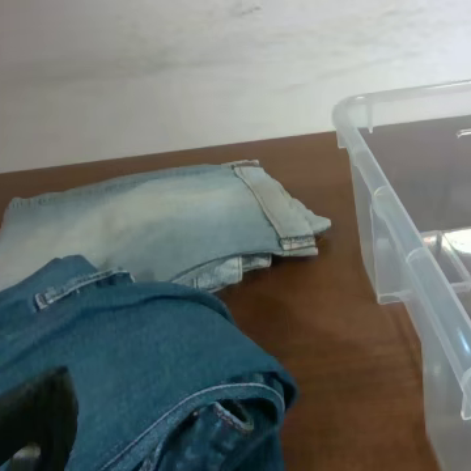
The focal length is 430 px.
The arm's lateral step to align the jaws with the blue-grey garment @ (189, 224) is 3.5 in left.
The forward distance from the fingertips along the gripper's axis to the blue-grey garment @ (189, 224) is 11.1 in.
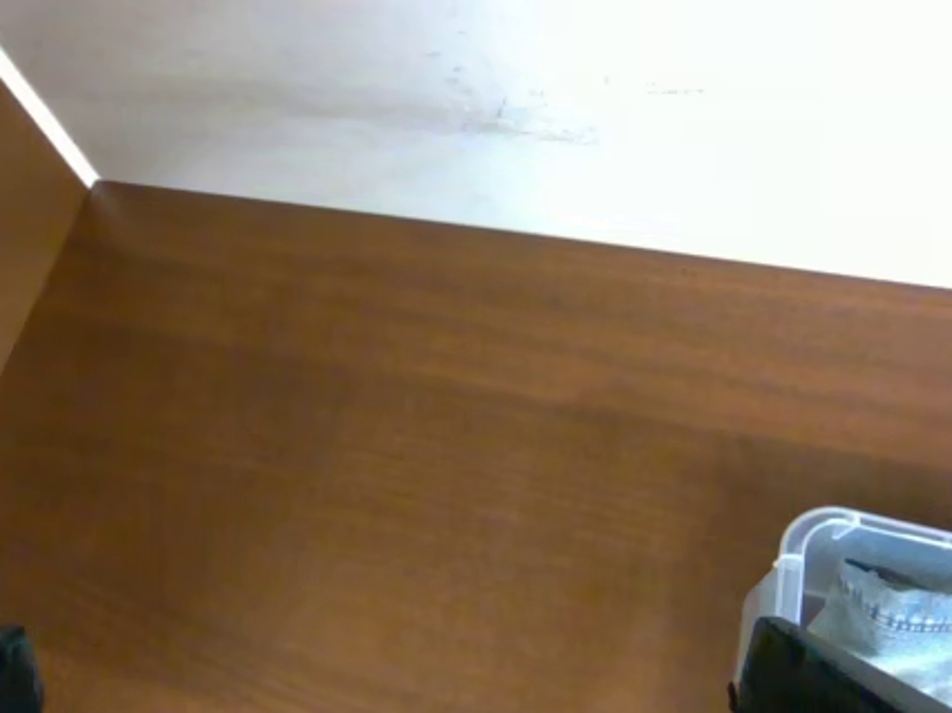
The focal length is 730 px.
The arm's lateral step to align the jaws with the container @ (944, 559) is 11.2 in right.
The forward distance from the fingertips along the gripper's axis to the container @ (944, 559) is 9.1 in.
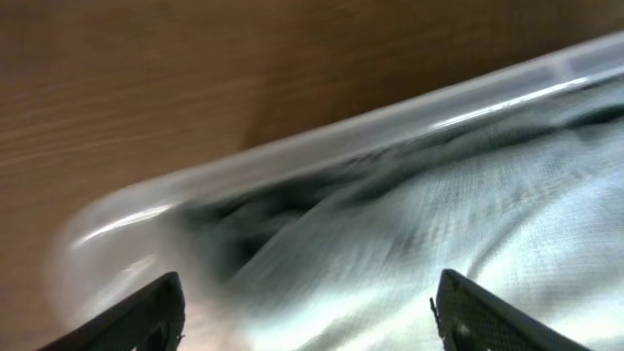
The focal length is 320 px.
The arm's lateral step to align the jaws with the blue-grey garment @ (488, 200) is 5.1 in right.
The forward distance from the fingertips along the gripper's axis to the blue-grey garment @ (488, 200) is 5.1 in.
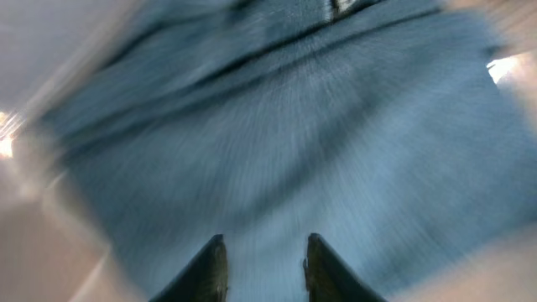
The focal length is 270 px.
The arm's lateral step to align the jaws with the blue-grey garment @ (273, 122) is 0.1 in right.
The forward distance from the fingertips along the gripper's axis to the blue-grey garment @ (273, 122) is 4.9 in.
